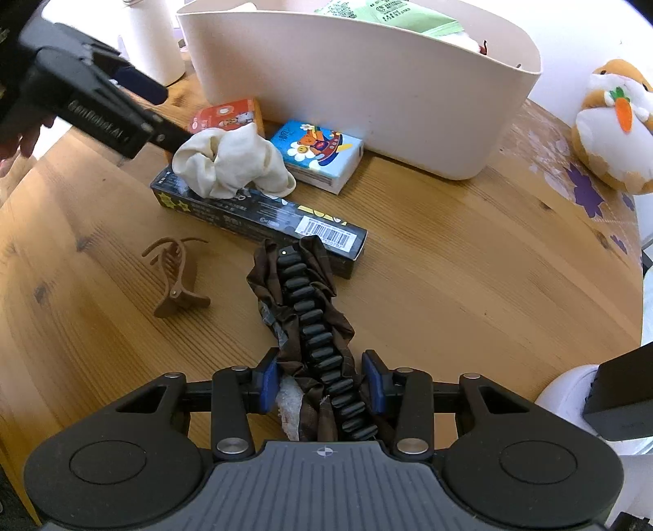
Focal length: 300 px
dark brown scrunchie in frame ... YES.
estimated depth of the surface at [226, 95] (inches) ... 9.2
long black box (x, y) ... [265, 216]
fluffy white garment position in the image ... Not in this picture.
